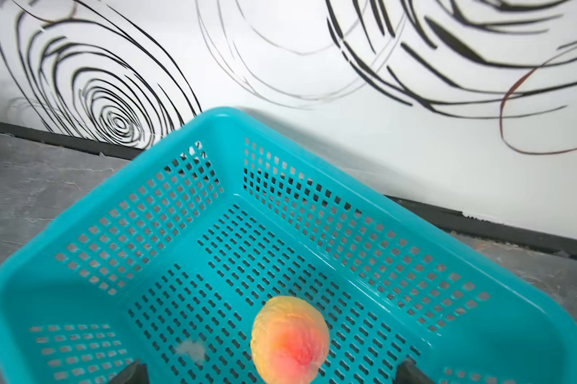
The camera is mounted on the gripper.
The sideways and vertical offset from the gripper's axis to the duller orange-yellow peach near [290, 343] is 1.4 centimeters to the right and 9.0 centimeters down.
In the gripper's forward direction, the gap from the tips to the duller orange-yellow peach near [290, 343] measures 6.7 centimeters.
